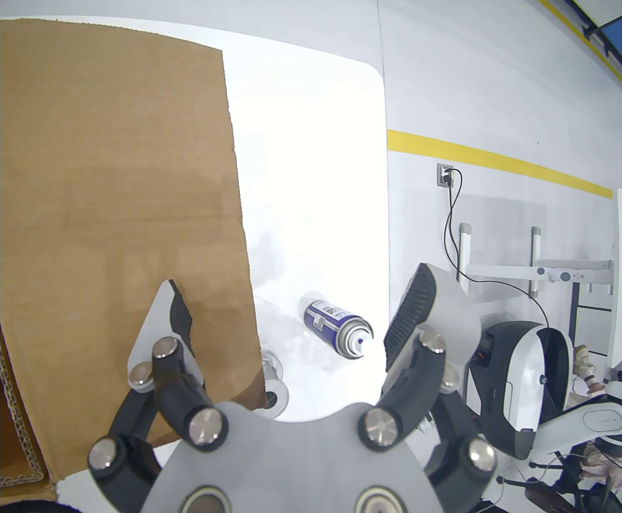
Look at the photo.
* **straight-line distance the table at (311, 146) to the blue-and-white spray can at (337, 327):** 22.6cm
* **the blue-and-white spray can aperture needed:** 4.3cm
